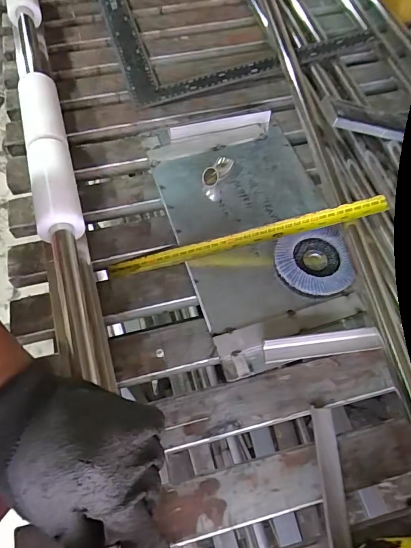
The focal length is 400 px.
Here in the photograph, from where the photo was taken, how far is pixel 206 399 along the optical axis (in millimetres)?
407

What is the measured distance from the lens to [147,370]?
16.61 inches

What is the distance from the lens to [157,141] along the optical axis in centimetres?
56.6

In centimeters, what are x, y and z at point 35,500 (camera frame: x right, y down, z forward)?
(-11.0, 14.6, 26.0)

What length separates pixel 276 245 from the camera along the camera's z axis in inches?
18.38

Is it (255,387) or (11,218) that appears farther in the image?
(11,218)

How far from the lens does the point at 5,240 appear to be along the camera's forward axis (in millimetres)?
1534

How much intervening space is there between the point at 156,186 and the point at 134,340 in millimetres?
209

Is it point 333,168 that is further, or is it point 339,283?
point 333,168

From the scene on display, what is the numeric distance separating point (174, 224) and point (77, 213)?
124 mm

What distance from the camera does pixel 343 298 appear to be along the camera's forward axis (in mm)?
450

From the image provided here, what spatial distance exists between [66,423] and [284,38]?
64.4 cm

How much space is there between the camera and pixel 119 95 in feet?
2.046

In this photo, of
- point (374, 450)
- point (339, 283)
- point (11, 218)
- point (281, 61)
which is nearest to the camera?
point (374, 450)

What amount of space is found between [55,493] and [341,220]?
0.374 m

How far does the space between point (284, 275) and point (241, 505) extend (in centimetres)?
23.6

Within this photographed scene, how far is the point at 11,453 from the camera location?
26.2 cm

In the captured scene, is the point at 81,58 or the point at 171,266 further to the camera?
the point at 81,58

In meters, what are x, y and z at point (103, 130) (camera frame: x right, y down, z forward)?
(-0.151, -0.211, 0.594)

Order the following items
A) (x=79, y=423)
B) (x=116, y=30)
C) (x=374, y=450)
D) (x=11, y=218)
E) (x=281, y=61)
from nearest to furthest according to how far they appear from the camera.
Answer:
(x=79, y=423) < (x=374, y=450) < (x=11, y=218) < (x=281, y=61) < (x=116, y=30)

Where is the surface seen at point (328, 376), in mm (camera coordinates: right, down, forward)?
(128, 106, 418)

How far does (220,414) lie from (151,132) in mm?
400

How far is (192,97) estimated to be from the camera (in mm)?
608
